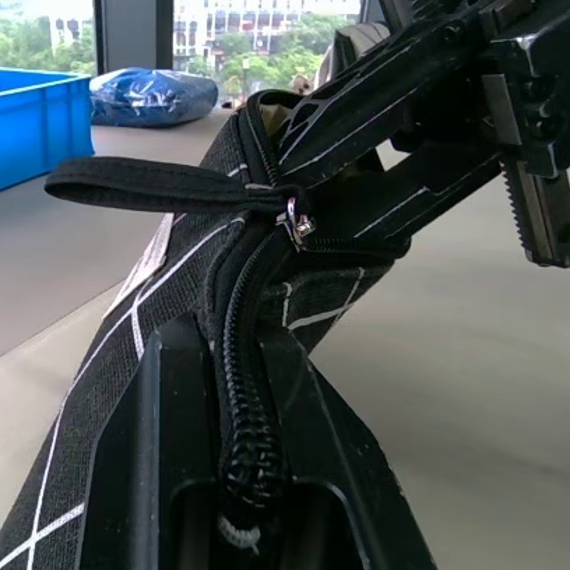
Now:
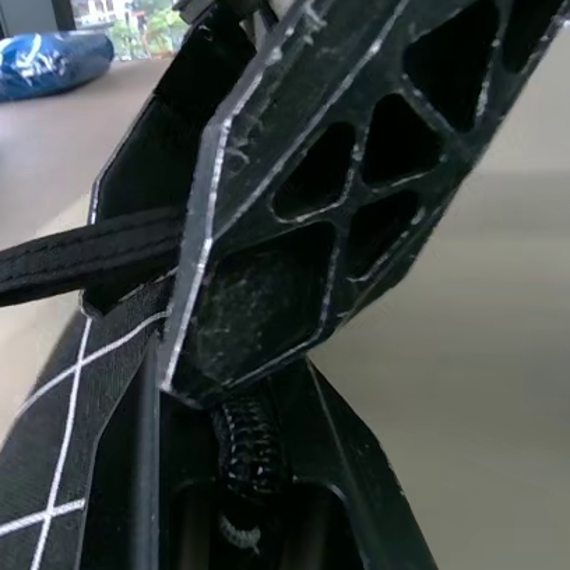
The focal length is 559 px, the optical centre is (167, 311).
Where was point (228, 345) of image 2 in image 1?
moved
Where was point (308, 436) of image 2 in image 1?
on the gripper
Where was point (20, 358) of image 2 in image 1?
hidden
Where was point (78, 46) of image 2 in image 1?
[191, 89]
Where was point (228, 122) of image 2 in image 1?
moved
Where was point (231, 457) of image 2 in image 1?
on the gripper
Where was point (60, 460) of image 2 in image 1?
on the gripper
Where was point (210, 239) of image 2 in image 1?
moved
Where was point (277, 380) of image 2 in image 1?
on the gripper
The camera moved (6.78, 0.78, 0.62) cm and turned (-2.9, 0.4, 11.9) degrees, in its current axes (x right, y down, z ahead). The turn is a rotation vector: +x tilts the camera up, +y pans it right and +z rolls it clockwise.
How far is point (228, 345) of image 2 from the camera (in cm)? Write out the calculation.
In image 1: it moved, so can't triangulate
Depth ≈ 6.5 cm
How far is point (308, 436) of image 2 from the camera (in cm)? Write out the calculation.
In image 1: it moves with the camera, so can't triangulate
Depth ≈ 6.5 cm
